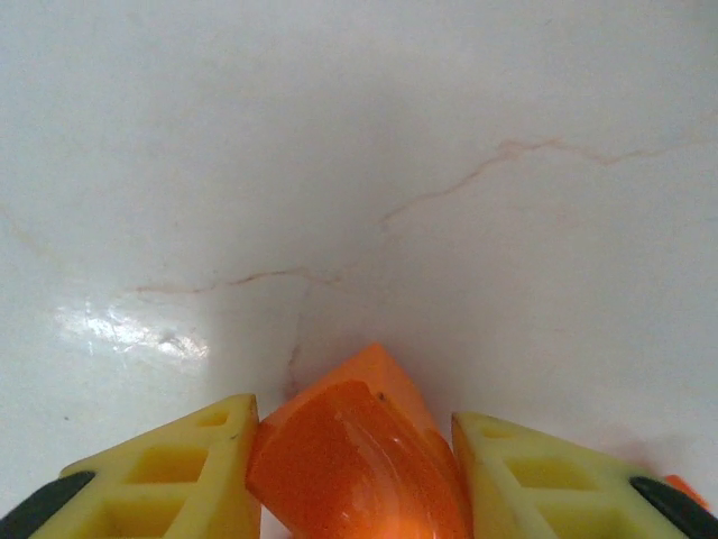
the orange-red curved lego located at (359, 473) camera distance: 77 millimeters
the surface at (417, 186)–the orange-red curved lego located at (359, 473) distance: 55 millimeters
lens-to-surface at (534, 363) distance: 101 millimeters
the surface at (425, 262)–the surface at (212, 58) distance: 58 millimeters
depth at the surface at (417, 186): 90 millimeters
